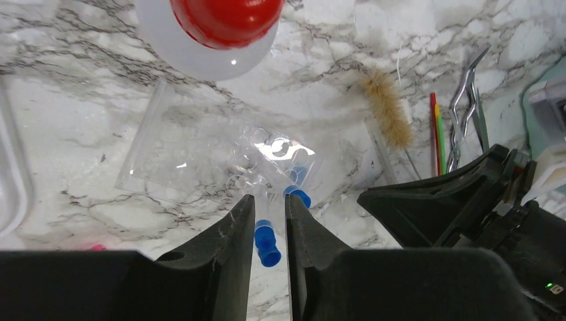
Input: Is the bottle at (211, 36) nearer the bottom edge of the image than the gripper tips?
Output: no
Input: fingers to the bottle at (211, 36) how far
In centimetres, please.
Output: around 8.6cm
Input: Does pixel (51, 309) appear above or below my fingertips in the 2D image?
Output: below
